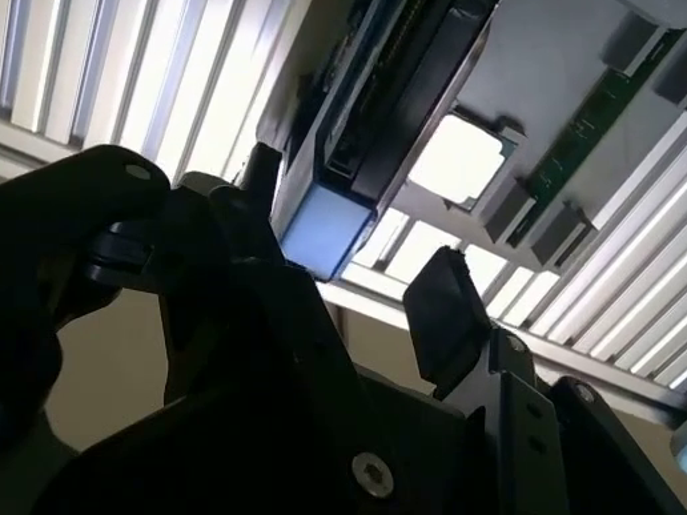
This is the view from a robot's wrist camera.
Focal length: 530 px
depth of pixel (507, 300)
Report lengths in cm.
36.6 cm.
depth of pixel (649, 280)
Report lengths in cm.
35.8 cm.
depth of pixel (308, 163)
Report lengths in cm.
15.6 cm.
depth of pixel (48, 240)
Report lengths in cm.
7.4 cm.
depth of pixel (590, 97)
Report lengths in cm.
28.0 cm.
